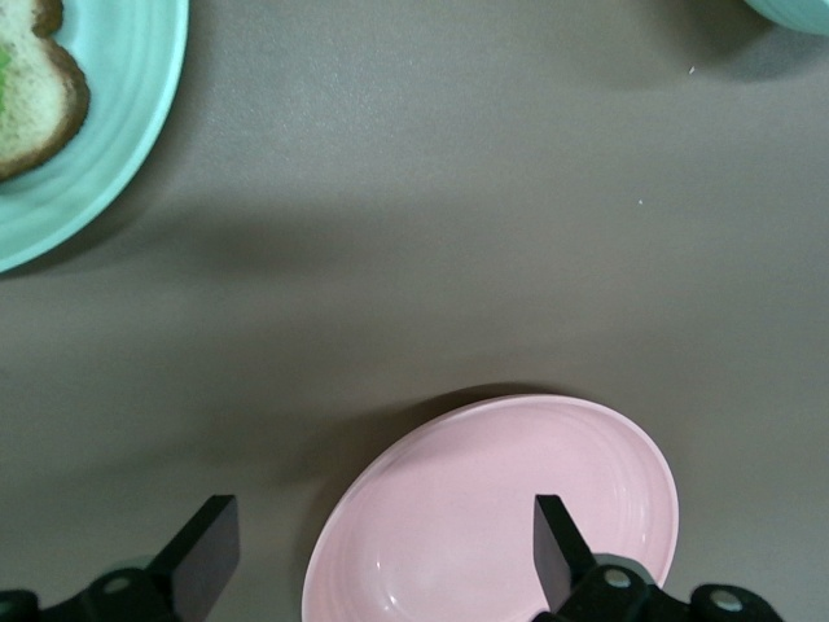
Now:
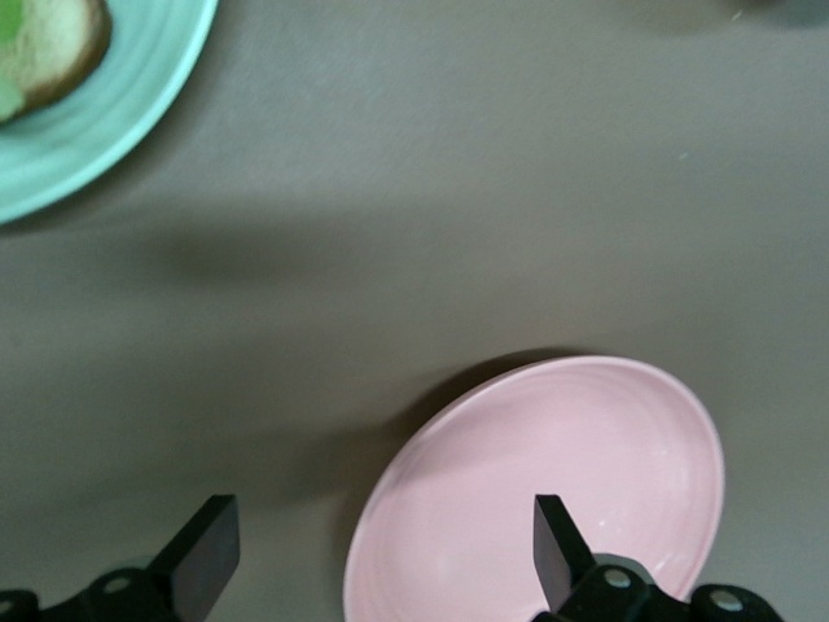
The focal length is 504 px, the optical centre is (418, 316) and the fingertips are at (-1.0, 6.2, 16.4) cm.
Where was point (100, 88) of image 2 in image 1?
[79, 152]
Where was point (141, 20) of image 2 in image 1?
[117, 88]
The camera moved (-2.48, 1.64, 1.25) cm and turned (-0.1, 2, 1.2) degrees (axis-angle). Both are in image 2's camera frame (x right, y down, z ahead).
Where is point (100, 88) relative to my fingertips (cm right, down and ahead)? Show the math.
In image 1: (79, 152)
Lens distortion: small
Corrected for the turn = (79, 152) rotated by (0.1, -2, -1.2) degrees = (49, 154)
Disparity in y = 154 - 88 = 66 px
Pixels from centre = 154 - 316 = -162 px
Depth = (focal length · move down - pixels from centre · move ahead) / disparity = (504 · 1.64 - (-162) · 1.25) / 66 = (826.56 - (-202.5)) / 66 = 1029.06 / 66 = 15.6 cm
Right of the camera ≈ -10.0 cm
Down from the camera ≈ -7.1 cm
From the fingertips = (right, down, depth) - fingertips = (-10.0, -7.1, 15.6) - (-1.0, 6.2, 16.4) = (-9.0, -13.3, -0.8) cm
Between the fingers? no
